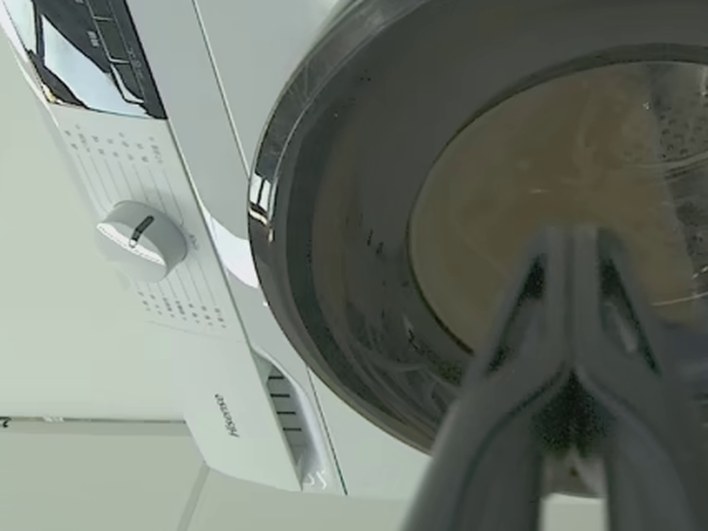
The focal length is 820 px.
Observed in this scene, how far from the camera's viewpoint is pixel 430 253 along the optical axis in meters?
0.534

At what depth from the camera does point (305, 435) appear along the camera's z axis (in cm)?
68.2

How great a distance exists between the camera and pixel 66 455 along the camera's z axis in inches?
69.87

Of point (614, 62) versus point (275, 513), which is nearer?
point (614, 62)

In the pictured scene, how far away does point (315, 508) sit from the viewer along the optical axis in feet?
5.116

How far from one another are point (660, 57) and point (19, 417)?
1.727 meters

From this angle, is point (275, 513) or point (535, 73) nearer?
point (535, 73)

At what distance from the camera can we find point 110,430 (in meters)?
1.799

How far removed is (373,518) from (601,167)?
3.745ft

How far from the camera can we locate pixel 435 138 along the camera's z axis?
1.442 ft

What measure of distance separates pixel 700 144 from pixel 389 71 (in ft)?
0.718

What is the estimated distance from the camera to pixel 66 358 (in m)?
1.679

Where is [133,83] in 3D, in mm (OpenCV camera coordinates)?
(-122, -104, 497)

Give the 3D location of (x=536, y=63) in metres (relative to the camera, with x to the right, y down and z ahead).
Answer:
(0.088, -0.100, 0.388)

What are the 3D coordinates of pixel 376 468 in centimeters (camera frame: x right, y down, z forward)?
(2.0, 16.5, 69.3)

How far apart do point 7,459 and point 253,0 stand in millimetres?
1568

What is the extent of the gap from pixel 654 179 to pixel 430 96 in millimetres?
184

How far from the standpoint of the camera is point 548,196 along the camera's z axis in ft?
1.691

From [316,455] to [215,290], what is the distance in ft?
0.594

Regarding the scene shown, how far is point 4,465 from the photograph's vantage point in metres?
1.780
